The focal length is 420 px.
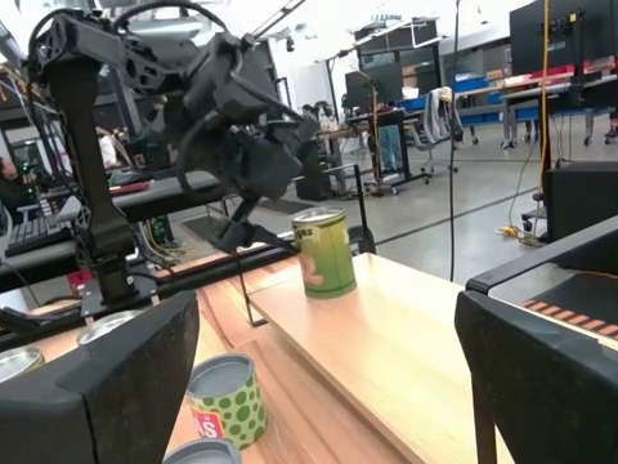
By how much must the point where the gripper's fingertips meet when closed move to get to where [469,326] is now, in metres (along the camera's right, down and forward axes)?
(0.032, 0.004, -0.007)

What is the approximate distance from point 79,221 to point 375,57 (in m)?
4.625

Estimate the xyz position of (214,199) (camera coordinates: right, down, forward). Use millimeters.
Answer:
(-252, -87, 1099)

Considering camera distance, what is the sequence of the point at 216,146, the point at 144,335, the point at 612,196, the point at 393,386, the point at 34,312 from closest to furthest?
the point at 144,335
the point at 393,386
the point at 216,146
the point at 34,312
the point at 612,196

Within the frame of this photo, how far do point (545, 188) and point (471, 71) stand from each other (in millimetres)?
3104

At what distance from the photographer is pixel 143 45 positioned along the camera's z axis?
415mm

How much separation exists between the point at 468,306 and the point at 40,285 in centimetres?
105.4

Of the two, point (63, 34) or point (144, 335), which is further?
point (63, 34)

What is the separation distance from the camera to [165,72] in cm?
39.4

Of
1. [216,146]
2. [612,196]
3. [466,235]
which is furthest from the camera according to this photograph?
[466,235]

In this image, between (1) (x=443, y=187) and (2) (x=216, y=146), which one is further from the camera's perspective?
(1) (x=443, y=187)

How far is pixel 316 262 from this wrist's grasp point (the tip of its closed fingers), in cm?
39.9

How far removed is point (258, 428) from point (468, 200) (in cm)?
391.4

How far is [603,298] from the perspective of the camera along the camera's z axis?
1.971 m

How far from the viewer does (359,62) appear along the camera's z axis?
4567 mm

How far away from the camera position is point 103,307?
2.202 ft

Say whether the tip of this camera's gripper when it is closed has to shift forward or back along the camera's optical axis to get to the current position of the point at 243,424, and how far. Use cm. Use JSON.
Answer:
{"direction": "forward", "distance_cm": 23.6}

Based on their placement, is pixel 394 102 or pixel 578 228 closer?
pixel 578 228

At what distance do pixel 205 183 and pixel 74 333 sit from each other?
0.550 meters

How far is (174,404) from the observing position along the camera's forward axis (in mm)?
88

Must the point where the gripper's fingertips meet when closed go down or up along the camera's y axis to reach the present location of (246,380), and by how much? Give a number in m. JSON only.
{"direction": "down", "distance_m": 0.106}

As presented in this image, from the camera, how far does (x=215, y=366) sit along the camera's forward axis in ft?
1.255

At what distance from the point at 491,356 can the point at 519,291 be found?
92.40 inches

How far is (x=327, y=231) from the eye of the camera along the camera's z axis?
0.501 metres

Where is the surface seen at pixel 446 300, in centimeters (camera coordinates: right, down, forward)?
(14.6, 7.4, 45.1)

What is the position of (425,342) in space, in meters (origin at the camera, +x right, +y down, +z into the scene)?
(0.106, 0.101, 0.384)

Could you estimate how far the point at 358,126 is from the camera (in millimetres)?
4386
